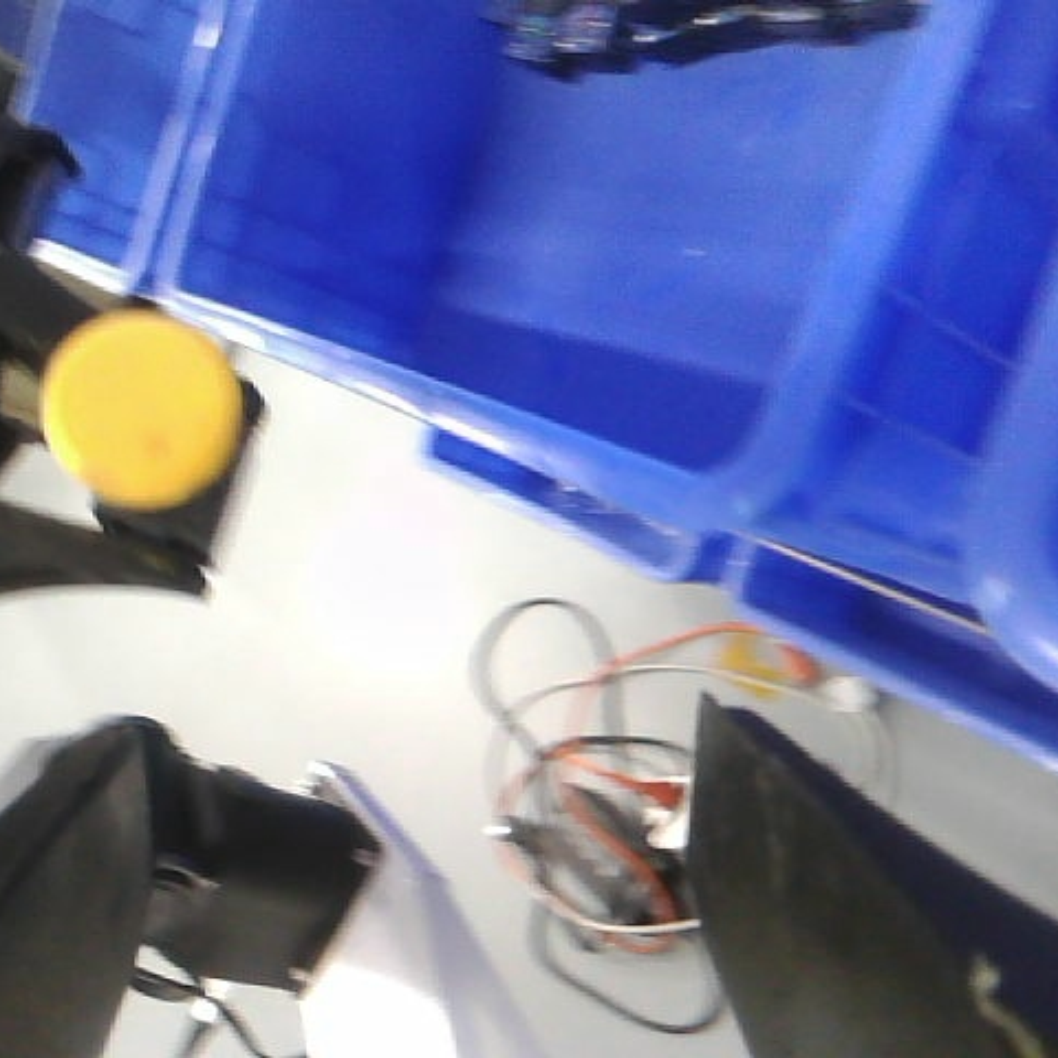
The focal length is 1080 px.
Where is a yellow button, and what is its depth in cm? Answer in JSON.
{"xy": [142, 391], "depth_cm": 21.0}
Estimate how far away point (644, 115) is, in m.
0.552
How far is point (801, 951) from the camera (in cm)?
8.9
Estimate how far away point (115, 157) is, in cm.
72.6
